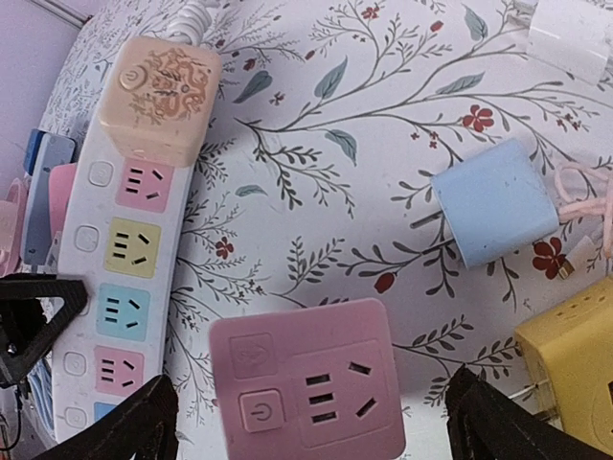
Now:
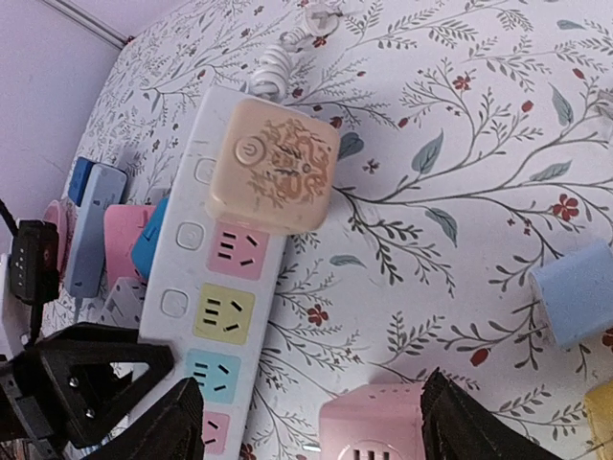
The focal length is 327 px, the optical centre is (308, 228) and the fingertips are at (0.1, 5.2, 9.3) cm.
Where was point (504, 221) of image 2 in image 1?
[407, 136]
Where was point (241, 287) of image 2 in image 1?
[148, 220]
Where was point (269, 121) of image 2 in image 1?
[152, 51]
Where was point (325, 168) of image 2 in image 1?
[203, 87]
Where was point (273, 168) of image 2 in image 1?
[153, 90]
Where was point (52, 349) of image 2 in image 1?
out of view
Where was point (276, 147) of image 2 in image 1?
[157, 72]
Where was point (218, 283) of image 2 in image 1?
[126, 216]
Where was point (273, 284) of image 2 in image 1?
[179, 216]
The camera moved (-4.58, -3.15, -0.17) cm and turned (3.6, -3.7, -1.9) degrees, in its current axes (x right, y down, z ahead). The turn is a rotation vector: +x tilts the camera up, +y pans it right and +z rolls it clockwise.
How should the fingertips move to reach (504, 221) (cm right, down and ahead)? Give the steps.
Match in image 1: (407, 136)
Lens distortion: too large to triangulate
Estimated depth ≈ 15.8 cm
Right of the camera ≈ 10.8 cm
Down from the camera ≈ -0.4 cm
From the fingertips = (right, down, depth) − fingertips = (10.8, -0.4, 15.8) − (0.1, 5.2, 9.3) = (10.7, -5.6, 6.5) cm
Between the fingers? no
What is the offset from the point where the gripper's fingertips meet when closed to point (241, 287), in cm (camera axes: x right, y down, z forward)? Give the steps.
Match in image 1: (148, 220)
Lens distortion: too large to triangulate
Estimated depth ≈ 19.2 cm
Right of the camera ≈ -4.0 cm
Down from the camera ≈ 3.6 cm
From the fingertips = (right, down, depth) − fingertips = (-4.0, 3.6, 19.2) − (0.1, 5.2, 9.3) = (-4.1, -1.6, 9.9) cm
Between the fingers? no
